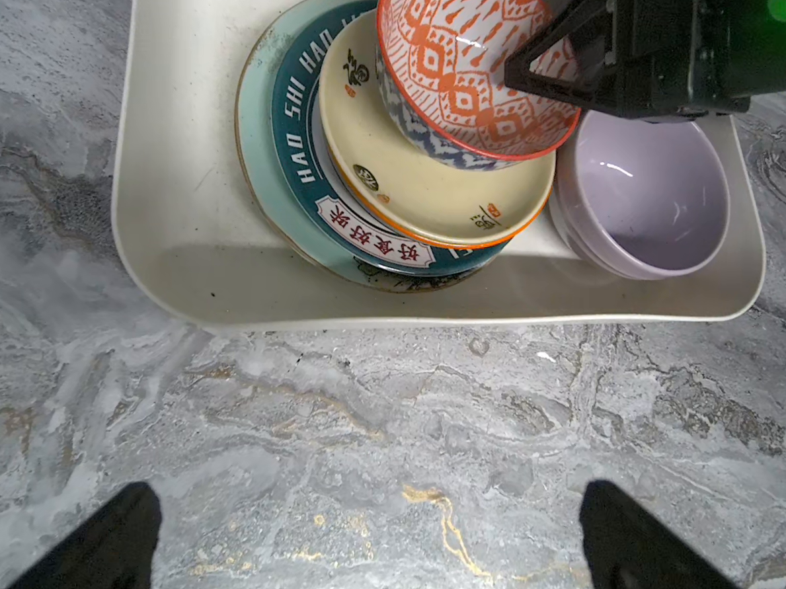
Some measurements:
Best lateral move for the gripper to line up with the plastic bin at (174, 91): left.
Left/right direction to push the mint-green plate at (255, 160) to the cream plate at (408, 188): right.
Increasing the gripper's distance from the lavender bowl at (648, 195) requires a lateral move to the left.
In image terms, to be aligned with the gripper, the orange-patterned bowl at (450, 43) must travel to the left.
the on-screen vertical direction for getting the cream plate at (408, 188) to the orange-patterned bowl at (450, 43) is up
